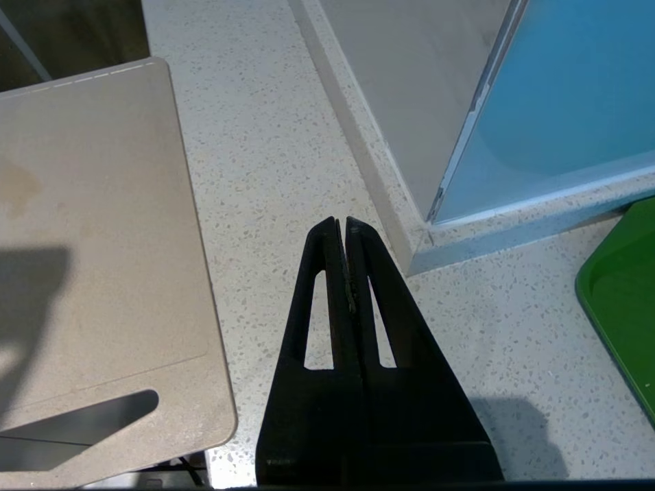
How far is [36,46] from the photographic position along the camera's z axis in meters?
0.622

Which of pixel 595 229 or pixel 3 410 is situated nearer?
pixel 3 410

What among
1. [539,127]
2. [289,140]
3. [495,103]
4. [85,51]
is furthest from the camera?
[85,51]

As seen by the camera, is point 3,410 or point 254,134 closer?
point 3,410

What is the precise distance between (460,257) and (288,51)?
0.920 ft

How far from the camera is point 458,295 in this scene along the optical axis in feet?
1.125

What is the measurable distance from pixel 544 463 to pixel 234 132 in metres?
0.356

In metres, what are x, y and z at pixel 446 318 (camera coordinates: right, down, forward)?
(0.087, 0.054, 0.335)

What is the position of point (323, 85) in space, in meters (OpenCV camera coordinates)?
(-0.005, -0.157, 0.437)

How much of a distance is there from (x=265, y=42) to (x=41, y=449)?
417 millimetres

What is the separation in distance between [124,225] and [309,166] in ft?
0.550

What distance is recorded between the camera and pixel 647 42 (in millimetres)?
210

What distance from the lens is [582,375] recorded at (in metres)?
0.317

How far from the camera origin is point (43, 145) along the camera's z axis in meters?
0.405

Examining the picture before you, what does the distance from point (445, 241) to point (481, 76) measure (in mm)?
136

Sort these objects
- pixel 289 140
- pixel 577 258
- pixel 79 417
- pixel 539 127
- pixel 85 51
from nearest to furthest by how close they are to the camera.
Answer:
pixel 539 127 < pixel 79 417 < pixel 577 258 < pixel 289 140 < pixel 85 51

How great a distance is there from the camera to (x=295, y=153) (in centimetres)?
40.3

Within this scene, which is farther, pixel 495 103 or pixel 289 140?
pixel 289 140

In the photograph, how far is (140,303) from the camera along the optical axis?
339 millimetres

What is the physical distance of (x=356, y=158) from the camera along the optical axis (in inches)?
15.55

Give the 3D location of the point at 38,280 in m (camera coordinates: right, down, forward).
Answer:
(-0.235, 0.028, 0.346)

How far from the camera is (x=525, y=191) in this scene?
0.315 m

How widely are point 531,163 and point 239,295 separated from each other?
0.223 meters
